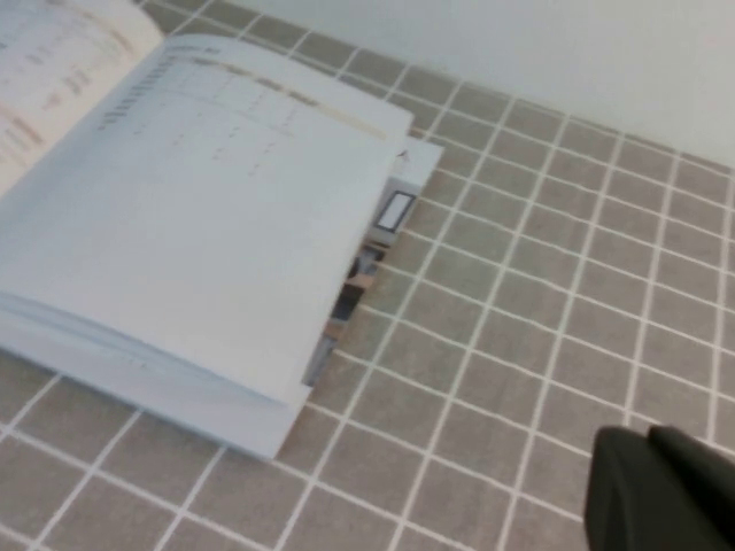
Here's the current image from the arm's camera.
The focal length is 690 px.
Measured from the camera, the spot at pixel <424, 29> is 57.8 cm away.
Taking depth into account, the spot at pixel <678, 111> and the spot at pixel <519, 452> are 34.0 cm apart.
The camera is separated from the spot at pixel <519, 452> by 37.5 cm.
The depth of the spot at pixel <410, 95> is 55.7 cm.
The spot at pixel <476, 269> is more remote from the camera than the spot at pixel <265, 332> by 7.0 cm.
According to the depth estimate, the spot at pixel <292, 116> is 49.4 cm from the camera.
